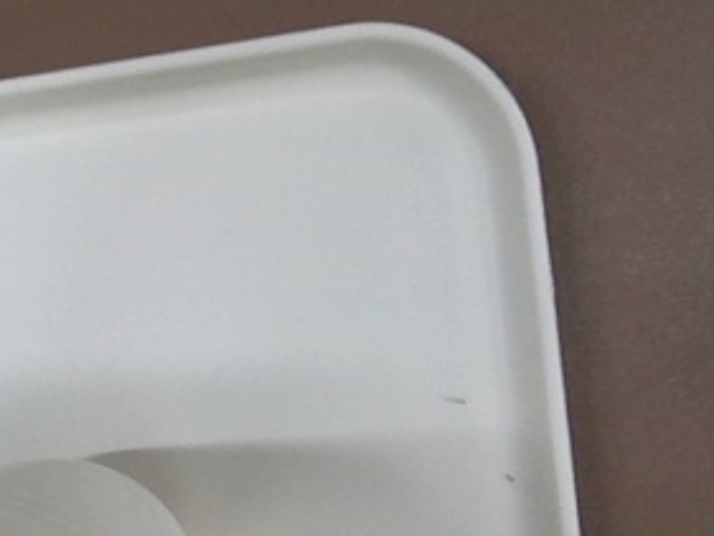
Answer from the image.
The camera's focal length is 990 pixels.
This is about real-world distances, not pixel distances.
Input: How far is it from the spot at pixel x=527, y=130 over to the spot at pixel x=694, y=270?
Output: 4.5 cm.
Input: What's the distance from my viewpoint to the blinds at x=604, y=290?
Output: Not in the image.
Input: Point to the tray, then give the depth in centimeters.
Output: x=191, y=245, 20.9 cm
